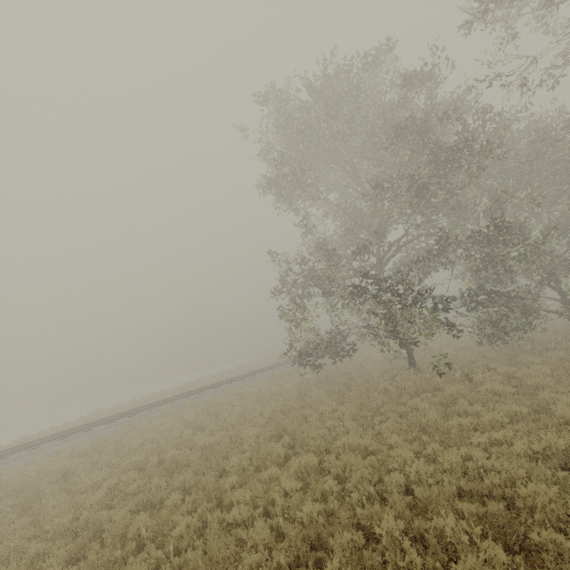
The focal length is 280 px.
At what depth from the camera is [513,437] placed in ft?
23.9

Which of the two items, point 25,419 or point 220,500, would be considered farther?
point 25,419

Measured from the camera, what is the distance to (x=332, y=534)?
5227mm

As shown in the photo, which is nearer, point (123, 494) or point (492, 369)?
point (123, 494)

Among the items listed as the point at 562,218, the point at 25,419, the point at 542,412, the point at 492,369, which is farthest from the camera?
the point at 25,419

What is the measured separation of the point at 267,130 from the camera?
1558 centimetres

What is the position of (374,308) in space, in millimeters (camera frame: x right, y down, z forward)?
(3447, 909, 10977)

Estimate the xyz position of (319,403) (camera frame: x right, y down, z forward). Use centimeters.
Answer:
(155, 533, 1287)

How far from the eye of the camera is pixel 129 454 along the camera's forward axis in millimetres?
11812

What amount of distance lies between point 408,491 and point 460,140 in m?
11.0

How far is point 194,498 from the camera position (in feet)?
23.7

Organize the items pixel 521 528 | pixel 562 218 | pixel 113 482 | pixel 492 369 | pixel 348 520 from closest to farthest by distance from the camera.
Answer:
pixel 521 528 < pixel 348 520 < pixel 113 482 < pixel 492 369 < pixel 562 218

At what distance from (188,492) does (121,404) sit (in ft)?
77.2

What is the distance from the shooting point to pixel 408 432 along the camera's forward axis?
27.1 ft

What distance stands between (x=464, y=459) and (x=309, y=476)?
371cm

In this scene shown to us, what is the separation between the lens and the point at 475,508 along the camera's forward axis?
477 centimetres

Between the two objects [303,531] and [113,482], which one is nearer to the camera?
[303,531]

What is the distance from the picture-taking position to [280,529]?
5.66 meters

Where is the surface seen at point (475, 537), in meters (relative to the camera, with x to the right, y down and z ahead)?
(2.72, 3.61, 4.08)

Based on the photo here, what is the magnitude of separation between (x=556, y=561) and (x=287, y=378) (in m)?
19.5

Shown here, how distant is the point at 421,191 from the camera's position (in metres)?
11.5

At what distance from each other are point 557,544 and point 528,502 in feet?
1.95
